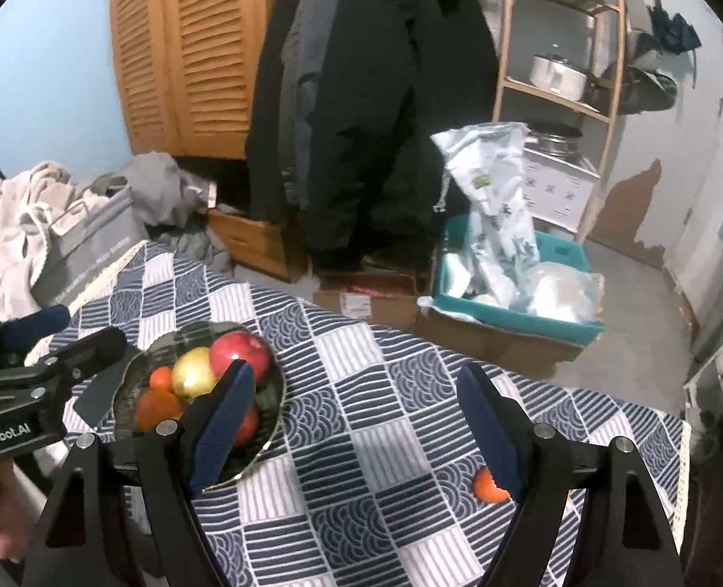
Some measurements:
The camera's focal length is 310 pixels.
Distance of the surface at (499, 180) relative to the surface at (276, 193)? 0.471 m
Tell me the distance from the viewpoint to the surface at (209, 56). 0.544 m
From the camera, how far is the surface at (276, 193)? 0.653 m
the depth at the surface at (435, 326)? 0.570 m
Which sits in front relative to the camera, the surface at (176, 424) or the surface at (499, 180)? the surface at (176, 424)
the depth at the surface at (592, 332)? 0.464 m
